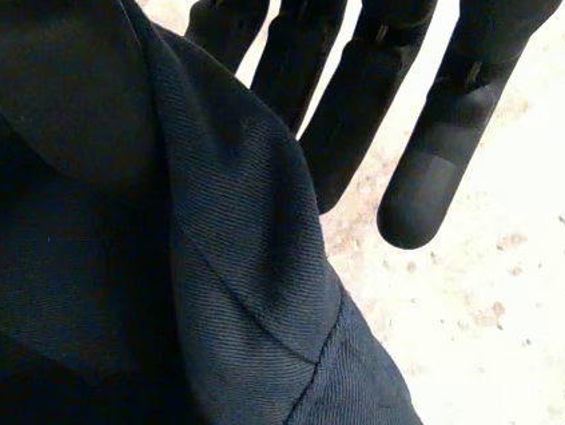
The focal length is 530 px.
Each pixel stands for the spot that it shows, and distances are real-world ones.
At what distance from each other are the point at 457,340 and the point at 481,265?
9.0 centimetres

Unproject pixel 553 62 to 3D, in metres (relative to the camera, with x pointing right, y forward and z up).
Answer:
(0.312, 0.633, 0.173)

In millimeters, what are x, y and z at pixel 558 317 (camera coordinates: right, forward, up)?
(301, 590, -115)

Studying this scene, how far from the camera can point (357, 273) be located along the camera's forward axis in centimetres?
65.8

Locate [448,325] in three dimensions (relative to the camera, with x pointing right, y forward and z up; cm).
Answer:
(19.1, 62.0, -13.1)

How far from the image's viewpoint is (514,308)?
60.4 cm

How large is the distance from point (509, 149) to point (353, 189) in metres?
0.185

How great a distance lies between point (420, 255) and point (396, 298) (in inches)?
2.31

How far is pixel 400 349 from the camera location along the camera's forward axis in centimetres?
62.9

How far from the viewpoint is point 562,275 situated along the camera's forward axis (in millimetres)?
596

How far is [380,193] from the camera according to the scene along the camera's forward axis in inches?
26.16

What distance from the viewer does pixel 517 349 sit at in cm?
59.6

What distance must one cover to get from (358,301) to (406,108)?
248mm

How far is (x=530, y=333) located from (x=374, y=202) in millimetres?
228

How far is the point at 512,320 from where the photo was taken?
60.2 centimetres

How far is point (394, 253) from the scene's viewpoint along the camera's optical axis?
0.648 meters

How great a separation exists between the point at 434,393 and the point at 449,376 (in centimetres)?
2.6

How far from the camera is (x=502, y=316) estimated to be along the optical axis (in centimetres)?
60.6
